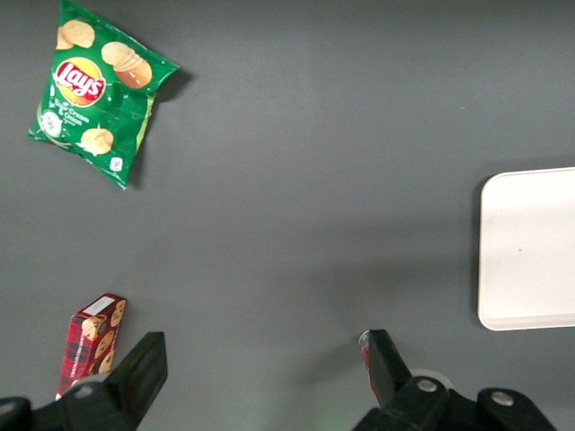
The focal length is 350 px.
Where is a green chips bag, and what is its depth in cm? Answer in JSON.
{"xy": [106, 78], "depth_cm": 46.6}
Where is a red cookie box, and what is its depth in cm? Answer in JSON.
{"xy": [94, 327], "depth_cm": 53.0}
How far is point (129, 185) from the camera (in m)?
0.567
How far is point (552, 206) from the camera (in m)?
0.547
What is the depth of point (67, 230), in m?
0.588
